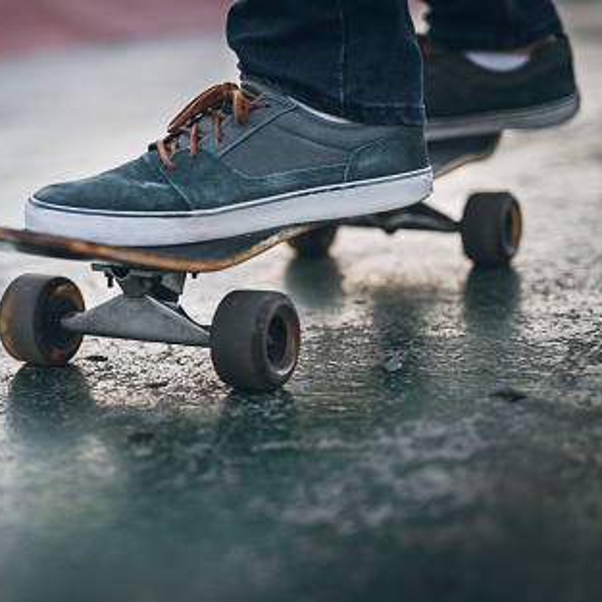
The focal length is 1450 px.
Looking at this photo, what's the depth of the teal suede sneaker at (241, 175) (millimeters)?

931 millimeters

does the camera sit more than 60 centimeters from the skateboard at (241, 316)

yep

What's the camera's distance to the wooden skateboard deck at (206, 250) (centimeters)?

91.7 centimeters

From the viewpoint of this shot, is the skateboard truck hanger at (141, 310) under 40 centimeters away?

nope

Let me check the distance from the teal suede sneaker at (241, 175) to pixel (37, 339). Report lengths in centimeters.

17.1 centimeters

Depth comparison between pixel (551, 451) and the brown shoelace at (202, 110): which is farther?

the brown shoelace at (202, 110)

